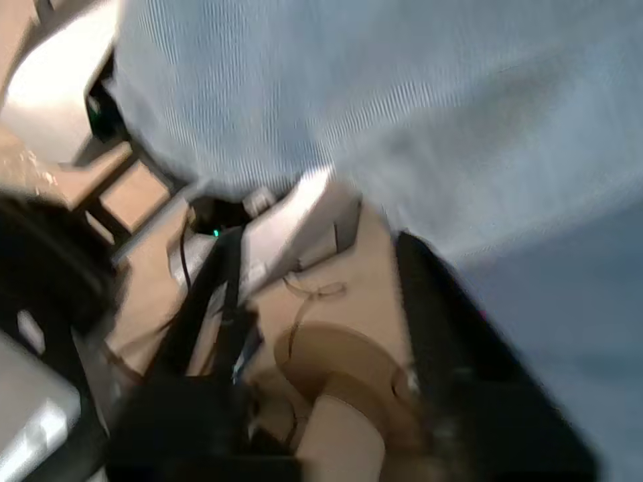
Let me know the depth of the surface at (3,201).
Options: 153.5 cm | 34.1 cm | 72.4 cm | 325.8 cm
34.1 cm
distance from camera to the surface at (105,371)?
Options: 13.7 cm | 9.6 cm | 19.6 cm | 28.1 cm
28.1 cm
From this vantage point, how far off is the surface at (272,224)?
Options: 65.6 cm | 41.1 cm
65.6 cm
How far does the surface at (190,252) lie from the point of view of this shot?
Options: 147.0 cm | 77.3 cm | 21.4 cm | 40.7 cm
77.3 cm
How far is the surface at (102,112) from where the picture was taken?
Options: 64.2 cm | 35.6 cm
64.2 cm
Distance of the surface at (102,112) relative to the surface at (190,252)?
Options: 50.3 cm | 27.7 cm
27.7 cm
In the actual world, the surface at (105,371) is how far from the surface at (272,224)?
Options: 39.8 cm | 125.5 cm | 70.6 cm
39.8 cm
